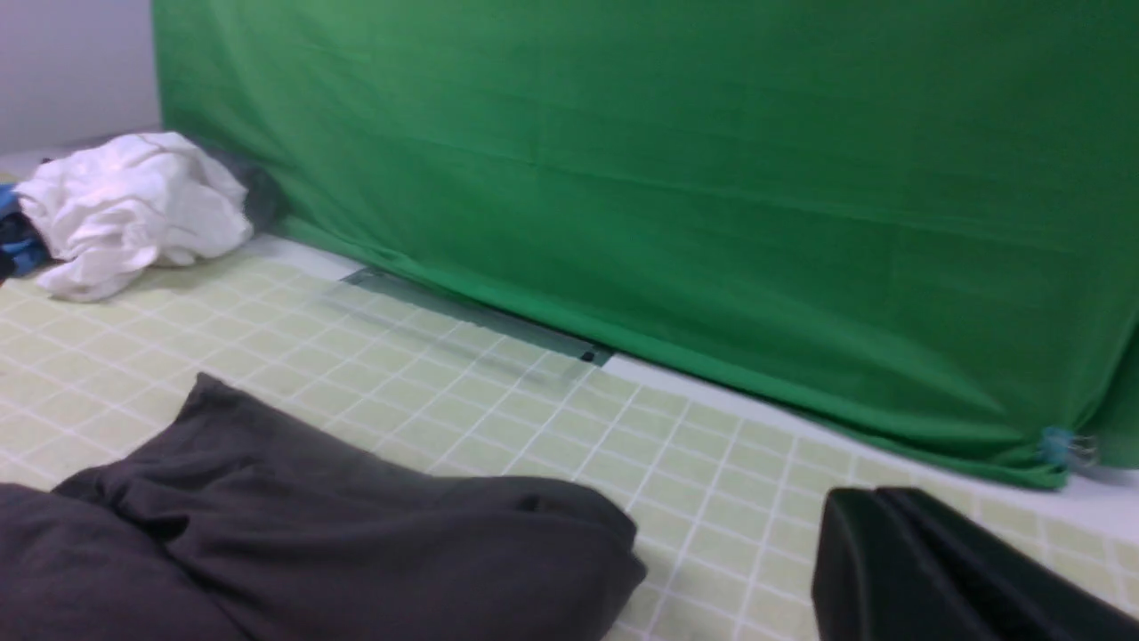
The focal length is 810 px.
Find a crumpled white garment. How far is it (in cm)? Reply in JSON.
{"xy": [134, 209], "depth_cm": 77.9}
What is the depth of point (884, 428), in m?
0.716
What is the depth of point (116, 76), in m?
1.106
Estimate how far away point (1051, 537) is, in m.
0.622
